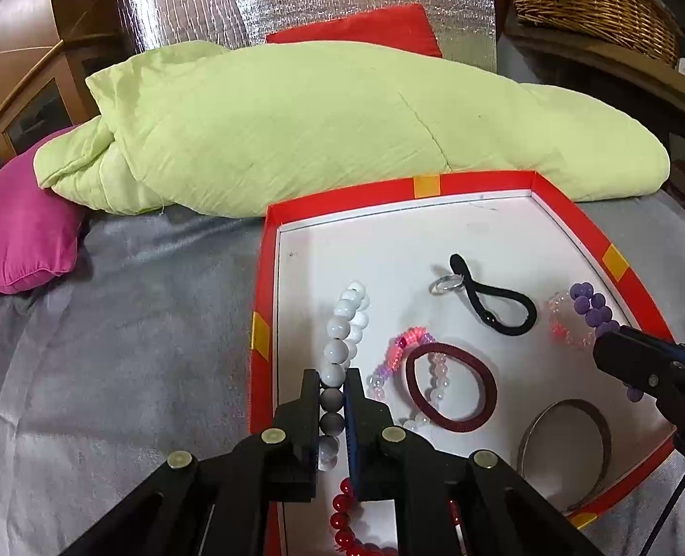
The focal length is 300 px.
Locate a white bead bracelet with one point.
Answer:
(341, 326)

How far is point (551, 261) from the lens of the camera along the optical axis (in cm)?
19.4

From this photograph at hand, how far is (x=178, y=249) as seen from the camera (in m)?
0.294

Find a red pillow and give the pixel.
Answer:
[361,29]

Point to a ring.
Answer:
[458, 282]

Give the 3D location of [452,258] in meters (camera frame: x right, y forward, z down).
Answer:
(0.071, 0.186, -0.013)

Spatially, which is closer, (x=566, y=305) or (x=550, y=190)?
(x=566, y=305)

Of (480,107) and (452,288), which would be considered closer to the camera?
(452,288)

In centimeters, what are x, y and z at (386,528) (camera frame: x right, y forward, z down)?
(2.3, 10.2, 11.5)

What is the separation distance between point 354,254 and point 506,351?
0.420ft

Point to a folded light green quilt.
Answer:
(327, 126)

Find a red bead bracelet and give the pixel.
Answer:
(347, 534)

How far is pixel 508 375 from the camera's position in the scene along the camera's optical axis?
14.3 centimetres

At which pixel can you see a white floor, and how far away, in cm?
[473,238], 22.1 cm

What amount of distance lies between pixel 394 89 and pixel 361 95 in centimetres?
2.9

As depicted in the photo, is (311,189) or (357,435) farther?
(311,189)

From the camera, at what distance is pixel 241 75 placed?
8.11 inches

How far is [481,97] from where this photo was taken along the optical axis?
22.1 centimetres

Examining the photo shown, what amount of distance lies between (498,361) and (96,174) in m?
0.392

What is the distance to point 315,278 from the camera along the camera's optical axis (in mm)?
215

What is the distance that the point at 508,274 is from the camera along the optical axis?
0.192 meters

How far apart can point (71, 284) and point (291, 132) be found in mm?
367

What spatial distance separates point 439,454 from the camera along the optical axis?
0.234 feet
